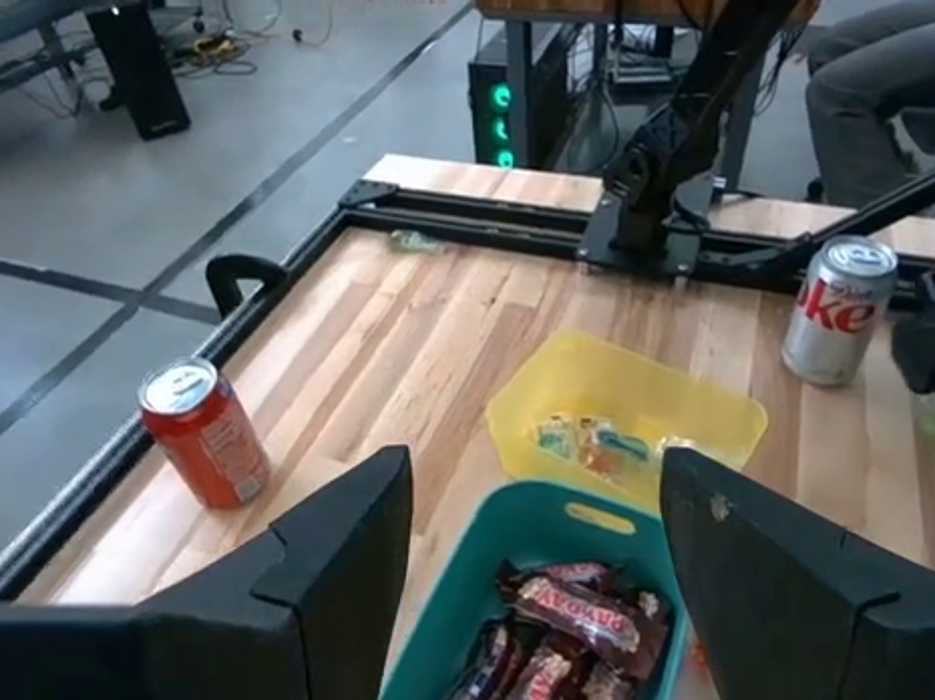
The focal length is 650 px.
How big is the red can at pixel [196, 421] along its longest side? In centimetres, please.
12.6
Tell me the width of the red can at pixel [196, 421] in the real world. In centimetres, please.
6.2
how long is the thing, the silver can at pixel [845, 294]
In centimetres, please.
12.9
How far does the red can at pixel [196, 421] lie from the point of view of this shot? In centimetres, please.
46.1
